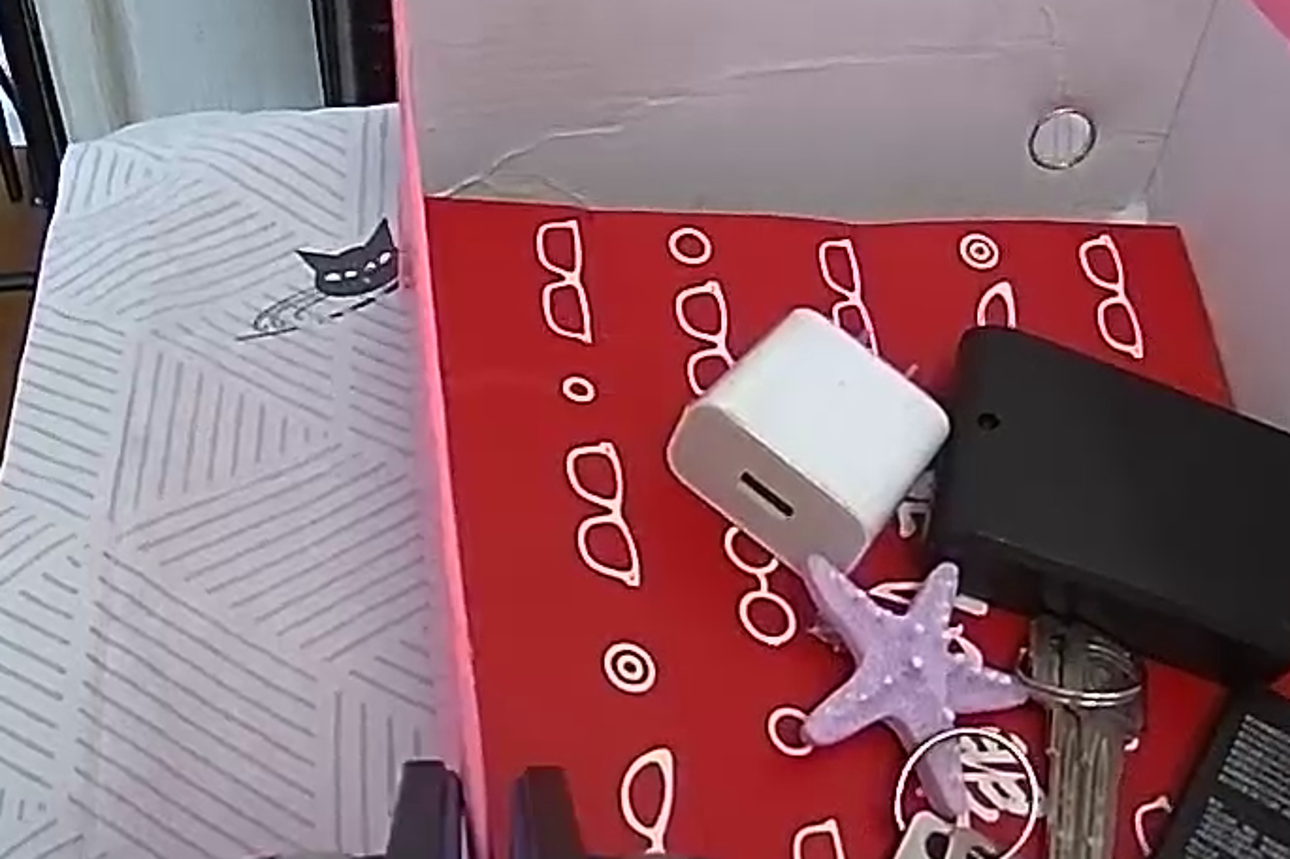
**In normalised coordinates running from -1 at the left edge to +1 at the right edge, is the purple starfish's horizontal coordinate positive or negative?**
positive

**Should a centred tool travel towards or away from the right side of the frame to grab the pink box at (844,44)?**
towards

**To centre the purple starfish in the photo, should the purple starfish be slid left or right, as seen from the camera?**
left

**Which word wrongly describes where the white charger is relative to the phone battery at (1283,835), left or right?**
right

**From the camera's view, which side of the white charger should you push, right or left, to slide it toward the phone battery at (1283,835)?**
left

